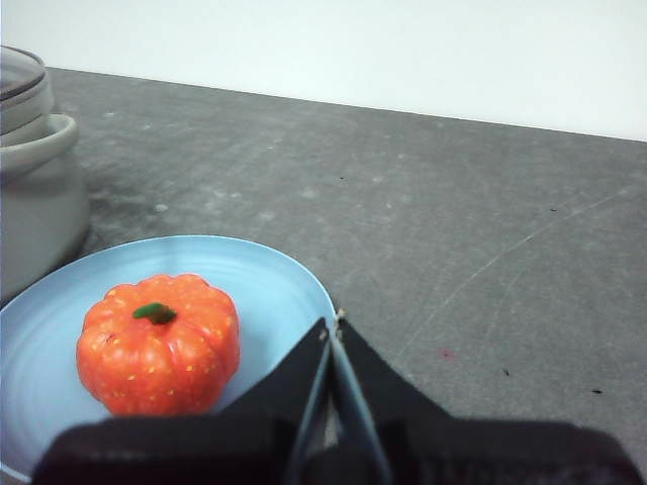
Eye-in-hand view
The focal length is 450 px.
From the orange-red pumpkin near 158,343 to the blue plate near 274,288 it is 0.12 m.
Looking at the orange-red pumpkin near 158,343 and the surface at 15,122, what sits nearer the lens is the orange-red pumpkin near 158,343.
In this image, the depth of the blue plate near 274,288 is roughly 0.33 m.
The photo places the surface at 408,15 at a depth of 0.67 m.
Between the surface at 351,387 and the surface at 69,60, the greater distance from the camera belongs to the surface at 69,60.
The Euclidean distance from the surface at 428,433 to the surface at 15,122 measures 0.30 m.
